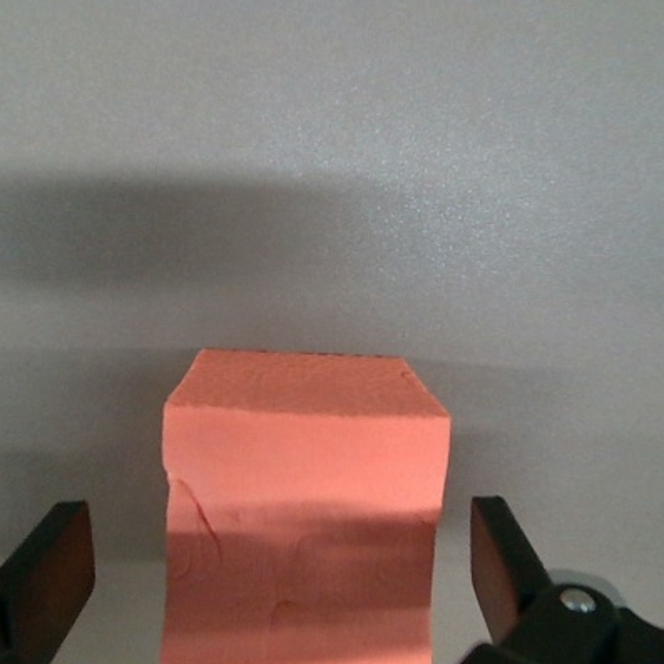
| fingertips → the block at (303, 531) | 2.9 centimeters |
